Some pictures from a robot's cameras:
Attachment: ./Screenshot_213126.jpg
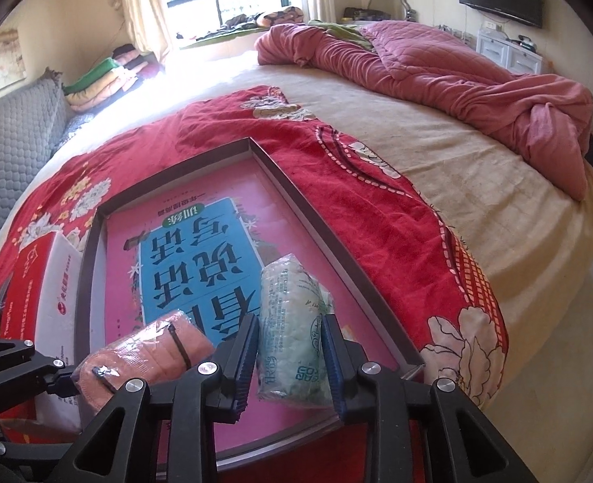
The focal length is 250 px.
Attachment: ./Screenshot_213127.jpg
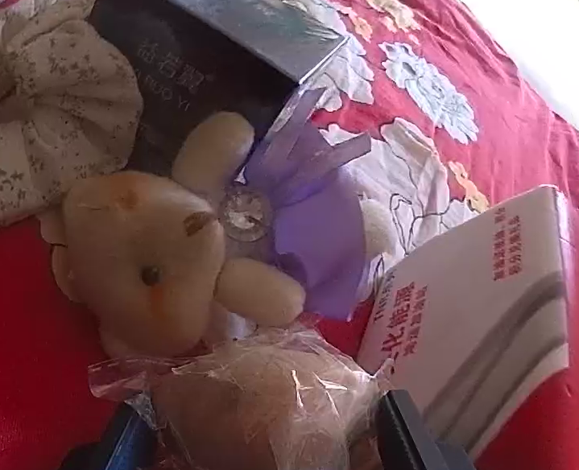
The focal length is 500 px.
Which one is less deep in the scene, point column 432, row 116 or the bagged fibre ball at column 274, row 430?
The bagged fibre ball at column 274, row 430.

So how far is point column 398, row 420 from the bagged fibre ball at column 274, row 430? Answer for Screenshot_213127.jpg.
2.6 centimeters.

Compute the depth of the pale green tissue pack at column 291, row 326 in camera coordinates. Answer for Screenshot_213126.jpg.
11.0 centimeters.

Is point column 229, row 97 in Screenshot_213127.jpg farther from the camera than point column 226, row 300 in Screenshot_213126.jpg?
No.

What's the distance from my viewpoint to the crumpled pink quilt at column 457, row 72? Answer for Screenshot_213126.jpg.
39.4 centimeters.

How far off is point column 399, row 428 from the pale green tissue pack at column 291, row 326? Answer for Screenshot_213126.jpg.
7.1 centimeters.

